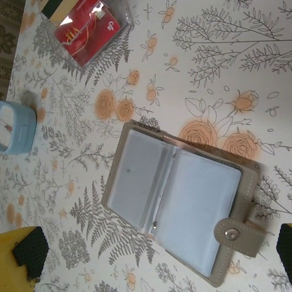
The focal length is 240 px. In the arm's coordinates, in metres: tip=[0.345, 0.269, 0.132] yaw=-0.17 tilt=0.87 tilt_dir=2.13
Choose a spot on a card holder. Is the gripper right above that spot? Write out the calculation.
Card holder: at (176, 207)
Where the gripper would land: (255, 209)
Gap right in the picture ≈ -0.066 m
Gap up in the picture ≈ 0.000 m
Picture right, in the arm's axes = (cos(yaw), sin(yaw)) = (cos(-0.17), sin(-0.17)) = (0.986, -0.169)
Picture up, in the arm's axes = (-sin(yaw), cos(yaw)) = (0.169, 0.986)
Move = gap right · picture right + gap up · picture up = -0.066 · (0.986, -0.169) + 0.000 · (0.169, 0.986) = (-0.065, 0.011) m
Goal = tip + move = (0.345, 0.269) + (-0.065, 0.011) = (0.280, 0.280) m
Length of the move = √((-0.065)² + 0.011²) = 0.066 m
Lined up (within 0.02 m)? 0.066 ≥ 0.02, so no
